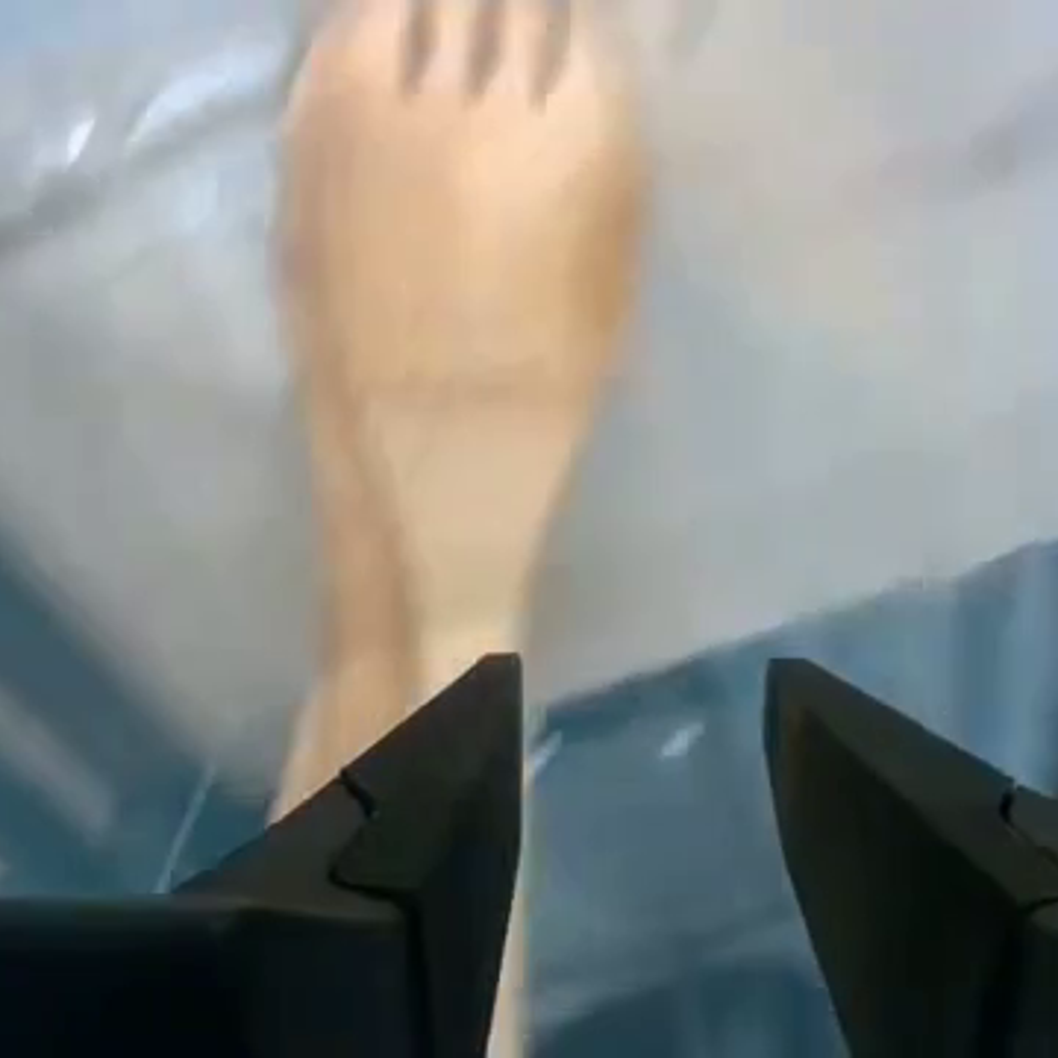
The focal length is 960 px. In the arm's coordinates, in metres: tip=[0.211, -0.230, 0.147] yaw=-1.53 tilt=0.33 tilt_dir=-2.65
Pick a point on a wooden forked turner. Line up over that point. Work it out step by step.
Wooden forked turner: at (451, 324)
Going straight down, the gripper lands at: (518, 294)
Error right in the image ~ -0.015 m
Error up in the image ~ -0.005 m
Image right, in the arm's axes = (cos(yaw), sin(yaw)) = (cos(-1.53), sin(-1.53)) = (0.041, -0.999)
Image up, in the arm's axes = (-sin(yaw), cos(yaw)) = (0.999, 0.041)
Move = error right * image right + error up * image up = -0.015 * (0.041, -0.999) + (-0.005) * (0.999, 0.041) = (-0.006, 0.015) m
New position = tip + move = (0.211, -0.230) + (-0.006, 0.015) = (0.205, -0.215) m
Distance to move = sqrt((-0.006)**2 + 0.015**2) = 0.016 m
Lined up already (within 0.02 m)? 0.016 < 0.02, so yes
